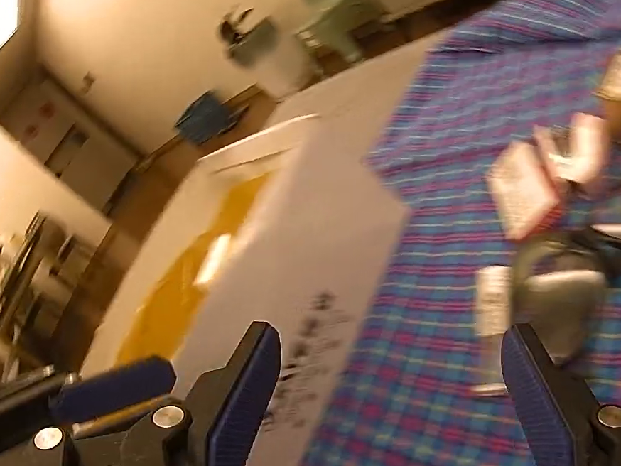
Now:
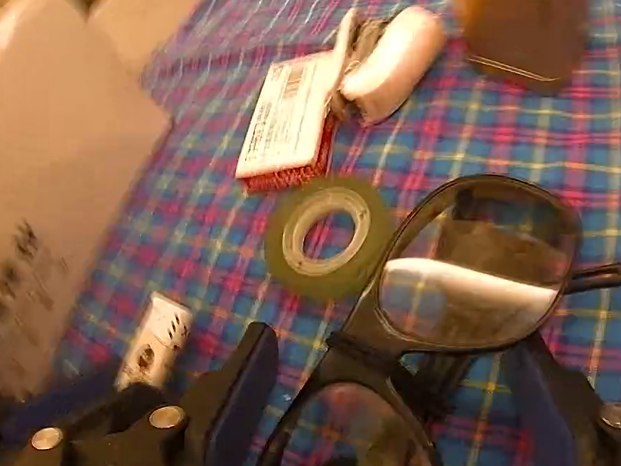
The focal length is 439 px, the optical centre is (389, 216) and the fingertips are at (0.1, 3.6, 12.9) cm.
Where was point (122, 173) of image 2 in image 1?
[383, 250]
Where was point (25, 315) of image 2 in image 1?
[320, 356]
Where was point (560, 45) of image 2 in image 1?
out of view
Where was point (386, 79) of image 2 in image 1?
[587, 170]
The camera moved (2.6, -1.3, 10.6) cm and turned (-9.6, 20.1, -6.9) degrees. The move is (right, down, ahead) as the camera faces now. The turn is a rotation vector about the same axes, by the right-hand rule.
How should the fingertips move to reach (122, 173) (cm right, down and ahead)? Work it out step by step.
In image 1: (383, 250)
Lens distortion: too large to triangulate
Depth ≈ 20.9 cm
Right of the camera ≈ -14.7 cm
Down from the camera ≈ -2.4 cm
Offset = (right, down, depth) − fingertips = (-14.7, -2.4, 20.9) − (0.1, 3.6, 12.9) = (-14.8, -6.0, 8.0) cm
Would the fingertips close on that exact spot? no
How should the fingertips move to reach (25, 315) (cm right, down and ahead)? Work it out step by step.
In image 1: (320, 356)
Lens distortion: too large to triangulate
Depth ≈ 15.6 cm
Right of the camera ≈ -17.9 cm
Down from the camera ≈ 4.8 cm
Offset = (right, down, depth) − fingertips = (-17.9, 4.8, 15.6) − (0.1, 3.6, 12.9) = (-18.0, 1.2, 2.7) cm
Would the fingertips close on that exact spot? no
